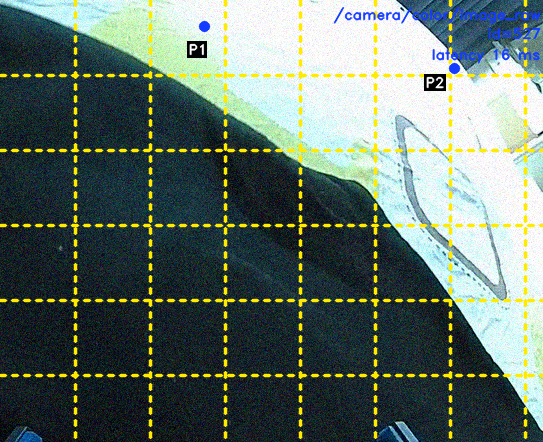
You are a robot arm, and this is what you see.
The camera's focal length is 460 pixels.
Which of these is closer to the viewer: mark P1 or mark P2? mark P1
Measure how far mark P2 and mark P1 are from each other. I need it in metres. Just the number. 1.321
